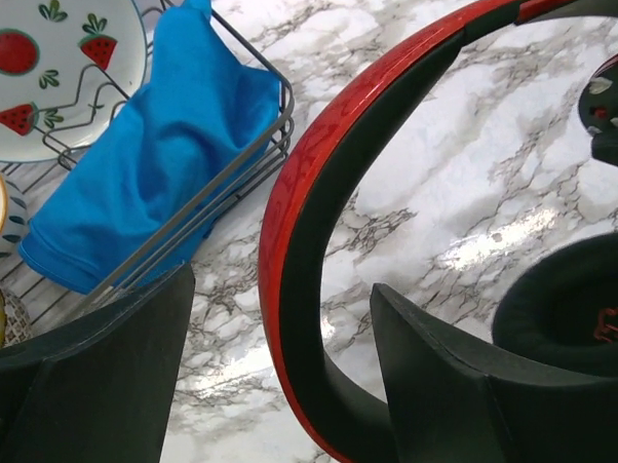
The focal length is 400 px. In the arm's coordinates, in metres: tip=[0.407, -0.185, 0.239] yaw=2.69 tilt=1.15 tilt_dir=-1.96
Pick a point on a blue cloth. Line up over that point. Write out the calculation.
Blue cloth: at (205, 106)
Going straight down, the gripper lands at: (321, 329)
Error right in the image ≈ -0.070 m
Error up in the image ≈ 0.152 m
Image right, in the arm's axes = (cos(yaw), sin(yaw)) = (cos(2.69), sin(2.69)) = (-0.900, 0.436)
Image up, in the arm's axes = (-sin(yaw), cos(yaw)) = (-0.436, -0.900)
Move = error right × image right + error up × image up = -0.070 × (-0.900, 0.436) + 0.152 × (-0.436, -0.900) = (-0.003, -0.167) m
Target = tip + move = (0.407, -0.185) + (-0.003, -0.167) = (0.404, -0.352) m
Length of the move = √((-0.003)² + (-0.167)²) = 0.167 m
Lined up to begin with (within 0.02 m)? 0.167 ≥ 0.02, so no
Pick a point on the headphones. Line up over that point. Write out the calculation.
Headphones: at (347, 421)
Going straight down, the gripper lands at: (321, 329)
Error right in the image ≈ 0.024 m
Error up in the image ≈ -0.045 m
Image right, in the arm's axes = (cos(yaw), sin(yaw)) = (cos(2.69), sin(2.69)) = (-0.900, 0.436)
Image up, in the arm's axes = (-sin(yaw), cos(yaw)) = (-0.436, -0.900)
Move = error right × image right + error up × image up = 0.024 × (-0.900, 0.436) + (-0.045) × (-0.436, -0.900) = (-0.002, 0.051) m
Target = tip + move = (0.407, -0.185) + (-0.002, 0.051) = (0.405, -0.134) m
Length of the move = √((-0.002)² + 0.051²) = 0.051 m
Lined up to begin with (within 0.02 m)? 0.051 ≥ 0.02, so no
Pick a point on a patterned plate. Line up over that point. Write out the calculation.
Patterned plate: at (28, 41)
Going straight down, the gripper lands at: (321, 329)
Error right in the image ≈ -0.233 m
Error up in the image ≈ 0.233 m
Image right, in the arm's axes = (cos(yaw), sin(yaw)) = (cos(2.69), sin(2.69)) = (-0.900, 0.436)
Image up, in the arm's axes = (-sin(yaw), cos(yaw)) = (-0.436, -0.900)
Move = error right × image right + error up × image up = -0.233 × (-0.900, 0.436) + 0.233 × (-0.436, -0.900) = (0.108, -0.311) m
Target = tip + move = (0.407, -0.185) + (0.108, -0.311) = (0.515, -0.496) m
Length of the move = √(0.108² + (-0.311)²) = 0.329 m
Lined up to begin with (within 0.02 m)? 0.329 ≥ 0.02, so no
